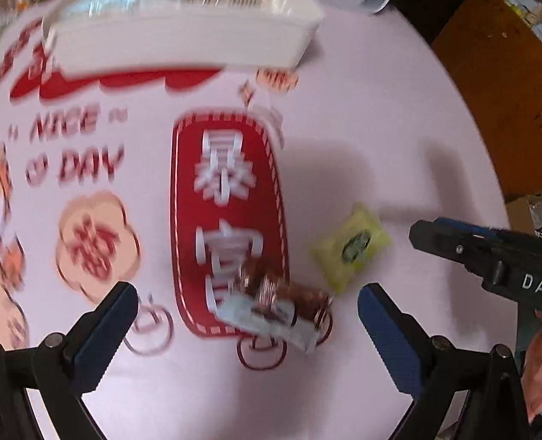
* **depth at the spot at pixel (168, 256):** 194 millimeters
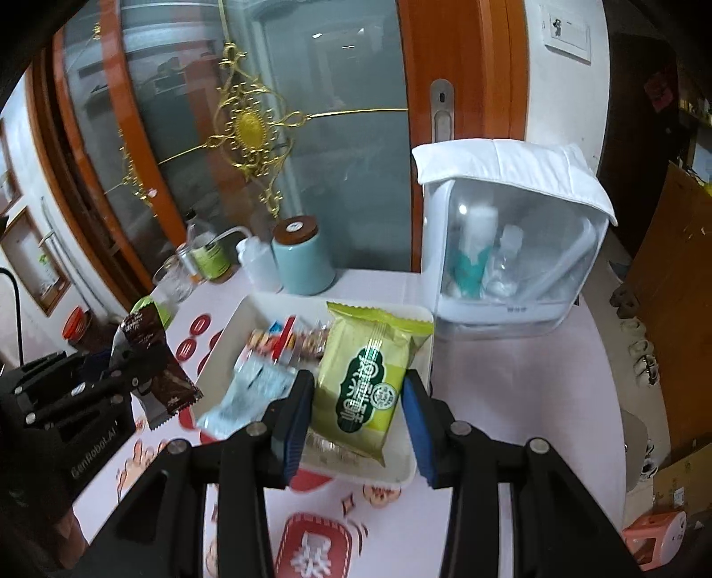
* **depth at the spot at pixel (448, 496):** 275 millimeters
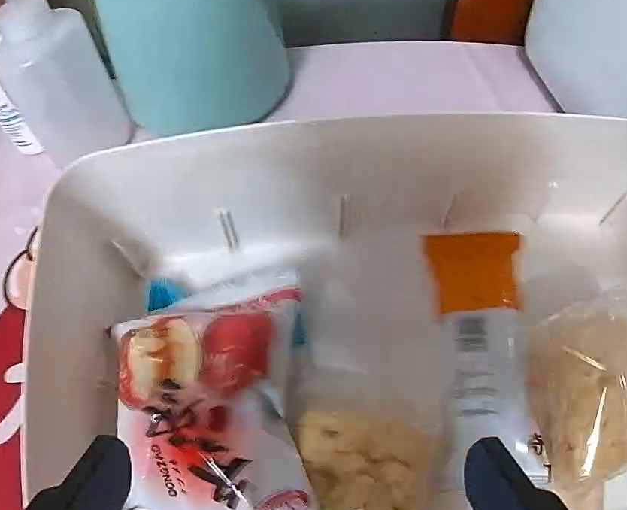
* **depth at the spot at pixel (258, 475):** 152 millimeters
